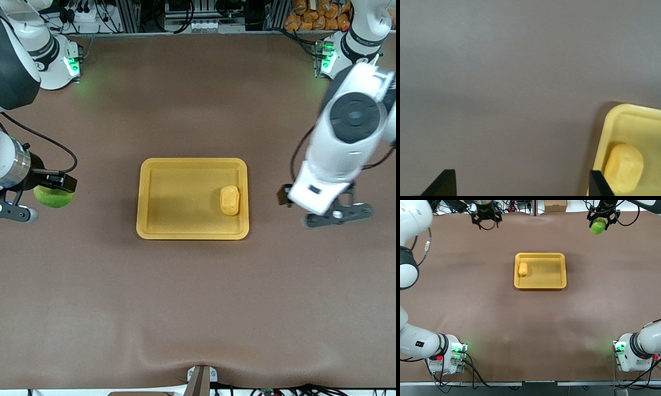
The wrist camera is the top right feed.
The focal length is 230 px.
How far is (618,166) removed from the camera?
38.8cm

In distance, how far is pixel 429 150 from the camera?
477 mm

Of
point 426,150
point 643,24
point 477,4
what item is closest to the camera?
point 643,24

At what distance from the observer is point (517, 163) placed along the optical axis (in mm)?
455

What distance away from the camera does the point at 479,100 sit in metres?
0.443

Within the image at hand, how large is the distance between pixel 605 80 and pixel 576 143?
13.1 centimetres

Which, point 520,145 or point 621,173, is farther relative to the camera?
point 520,145

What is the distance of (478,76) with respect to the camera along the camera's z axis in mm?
435

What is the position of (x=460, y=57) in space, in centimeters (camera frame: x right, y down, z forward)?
(-13.2, -7.7, 43.4)

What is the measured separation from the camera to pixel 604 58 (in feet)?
1.305

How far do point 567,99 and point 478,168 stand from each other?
23.2 cm

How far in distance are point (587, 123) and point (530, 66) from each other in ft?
0.498

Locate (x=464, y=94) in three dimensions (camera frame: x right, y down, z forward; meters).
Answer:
(-0.129, -0.006, 0.446)

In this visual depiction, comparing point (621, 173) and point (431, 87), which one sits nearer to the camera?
point (621, 173)

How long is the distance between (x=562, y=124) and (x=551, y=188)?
13.7 cm

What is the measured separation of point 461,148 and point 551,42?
277 mm

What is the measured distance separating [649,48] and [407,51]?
45.1 centimetres

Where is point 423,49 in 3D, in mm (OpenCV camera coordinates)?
(-206, -94, 441)

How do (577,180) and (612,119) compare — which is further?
(577,180)

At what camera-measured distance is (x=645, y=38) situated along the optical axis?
1.256 ft

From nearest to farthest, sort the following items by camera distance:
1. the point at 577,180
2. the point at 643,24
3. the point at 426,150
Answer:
the point at 643,24 < the point at 577,180 < the point at 426,150

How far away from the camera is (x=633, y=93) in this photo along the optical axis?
1.319ft

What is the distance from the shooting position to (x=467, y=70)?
0.436 m
